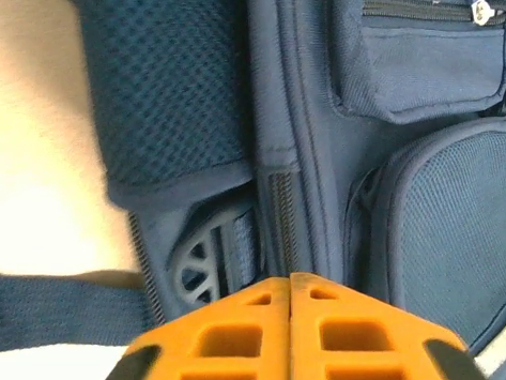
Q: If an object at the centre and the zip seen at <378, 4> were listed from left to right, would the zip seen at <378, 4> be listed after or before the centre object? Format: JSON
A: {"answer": "after"}
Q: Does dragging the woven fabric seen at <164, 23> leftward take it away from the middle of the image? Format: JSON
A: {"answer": "yes"}
